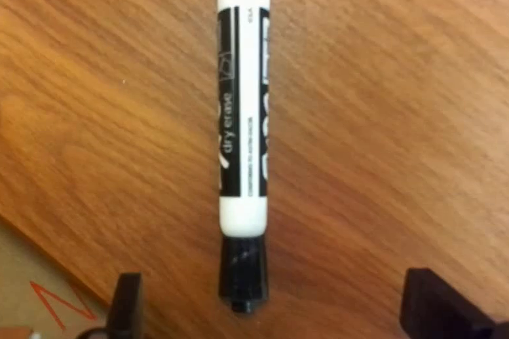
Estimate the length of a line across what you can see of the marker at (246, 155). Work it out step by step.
Real size ≈ 1.7 cm
Opposite edges: (219, 155), (267, 155)
Size in pixels = 267 - 219 = 48 px
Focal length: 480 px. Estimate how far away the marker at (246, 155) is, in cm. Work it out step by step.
Depth = focal length * real size / size in pixels = 480 * 1.7 / 48 = 17.0 cm
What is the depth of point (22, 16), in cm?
20.1
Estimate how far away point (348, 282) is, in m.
0.190
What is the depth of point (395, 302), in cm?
18.8
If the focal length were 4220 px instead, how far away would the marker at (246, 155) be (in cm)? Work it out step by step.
Depth = focal length * real size / size in pixels = 4220 * 1.7 / 48 = 149.5 cm
